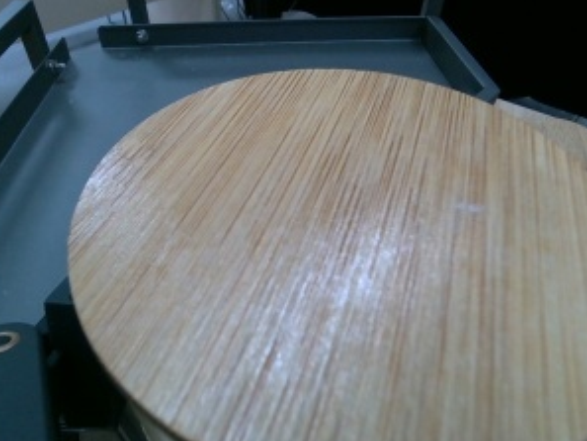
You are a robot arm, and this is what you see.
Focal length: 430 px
Compared with the spot at pixel [74, 95], is the spot at pixel [117, 52] closer to the camera? (yes/no)

No

dist the spot at pixel [68, 22] to the spot at pixel [149, 89], in centimeters? Roughly is fine.

~162 centimeters

What's the depth to the spot at pixel [457, 80], in centimeters? Roughly is fine.

~29 centimeters

Quick check: how far is the spot at pixel [14, 127] from the spot at pixel [457, 80], in centimeters? Roughly is fine.

~28 centimeters

Is it the case that the spot at pixel [14, 127] is closer to the camera than the spot at pixel [135, 8]? (yes/no)

Yes

What's the range from the camera to the spot at pixel [68, 22], in centimeters? Roughly is fine.

~156 centimeters

